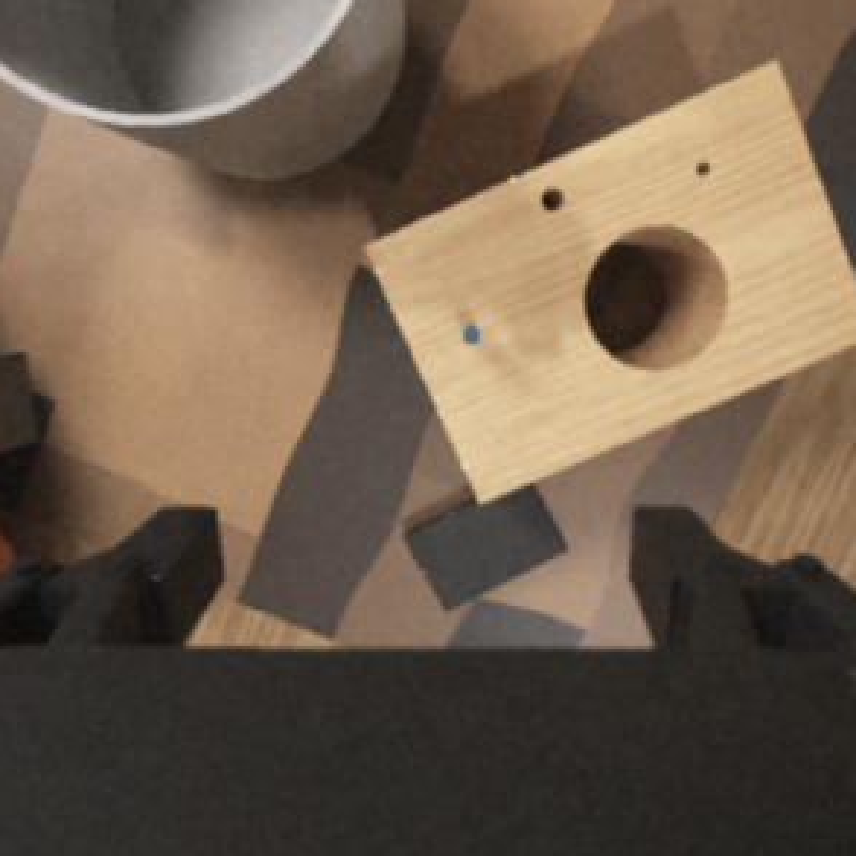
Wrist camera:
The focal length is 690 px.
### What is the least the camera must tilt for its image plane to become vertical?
Around 79 deg

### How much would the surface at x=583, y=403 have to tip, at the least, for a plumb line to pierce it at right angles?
Around 0 deg

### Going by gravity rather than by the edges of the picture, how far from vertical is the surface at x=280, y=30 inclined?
Around 90 deg

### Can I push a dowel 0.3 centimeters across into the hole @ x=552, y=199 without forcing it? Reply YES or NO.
YES

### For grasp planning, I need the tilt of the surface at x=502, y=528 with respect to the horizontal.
Around 0 deg

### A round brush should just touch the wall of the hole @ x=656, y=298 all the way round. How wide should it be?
Around 4.3 centimeters

